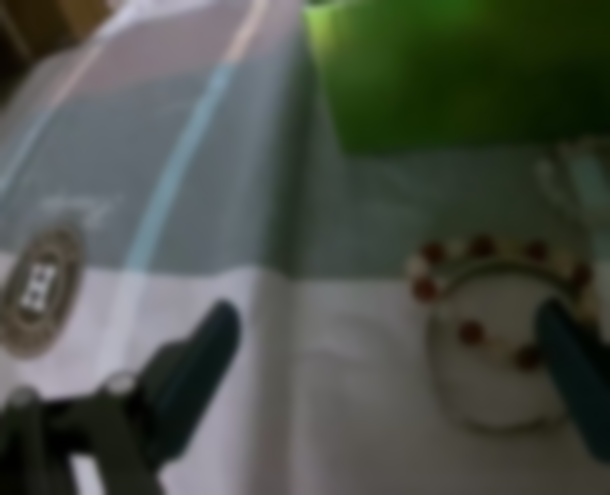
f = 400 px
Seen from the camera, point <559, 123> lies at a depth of 0.13 m.
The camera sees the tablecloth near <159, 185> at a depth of 0.20 m.
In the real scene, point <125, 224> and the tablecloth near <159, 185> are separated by 0.03 m, point to point.
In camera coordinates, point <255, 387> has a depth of 0.13 m.
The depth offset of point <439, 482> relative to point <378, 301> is -0.04 m.
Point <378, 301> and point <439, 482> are 0.06 m apart.
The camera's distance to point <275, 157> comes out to 0.18 m.
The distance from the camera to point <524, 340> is 0.11 m.
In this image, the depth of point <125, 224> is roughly 0.19 m.
